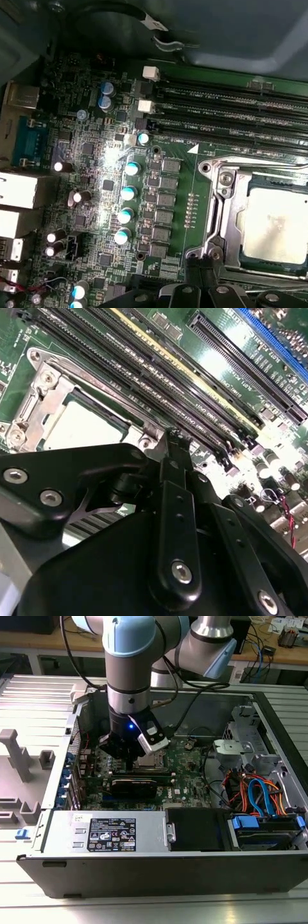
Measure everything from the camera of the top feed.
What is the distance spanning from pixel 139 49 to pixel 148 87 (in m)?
0.028

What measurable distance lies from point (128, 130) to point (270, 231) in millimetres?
106

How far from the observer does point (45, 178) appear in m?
0.163

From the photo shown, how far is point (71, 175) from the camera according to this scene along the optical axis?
7.13 inches

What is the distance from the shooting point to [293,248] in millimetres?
159

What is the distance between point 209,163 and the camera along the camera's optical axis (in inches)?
6.79

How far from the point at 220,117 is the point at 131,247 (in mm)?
98

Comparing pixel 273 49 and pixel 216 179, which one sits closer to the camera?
pixel 273 49

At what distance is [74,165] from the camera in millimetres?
181

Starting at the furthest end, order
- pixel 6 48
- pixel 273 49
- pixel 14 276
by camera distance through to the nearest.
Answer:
pixel 14 276
pixel 273 49
pixel 6 48

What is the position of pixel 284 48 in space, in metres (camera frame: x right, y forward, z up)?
(0.068, 0.140, 0.055)

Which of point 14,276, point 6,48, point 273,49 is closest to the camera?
point 6,48

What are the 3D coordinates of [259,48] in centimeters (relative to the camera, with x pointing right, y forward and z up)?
(5.8, 15.0, 5.8)

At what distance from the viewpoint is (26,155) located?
0.586ft

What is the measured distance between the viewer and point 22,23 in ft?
0.389

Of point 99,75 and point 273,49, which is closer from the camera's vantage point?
point 273,49

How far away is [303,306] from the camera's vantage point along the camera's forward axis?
9.1 centimetres

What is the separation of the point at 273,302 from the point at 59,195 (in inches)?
5.34

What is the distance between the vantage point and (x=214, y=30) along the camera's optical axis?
13.9cm

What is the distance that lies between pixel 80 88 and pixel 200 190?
0.100m

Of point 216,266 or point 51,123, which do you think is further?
point 51,123

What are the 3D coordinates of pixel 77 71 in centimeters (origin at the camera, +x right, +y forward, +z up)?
(-4.9, 18.4, 5.3)

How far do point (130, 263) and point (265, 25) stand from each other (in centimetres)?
15.2
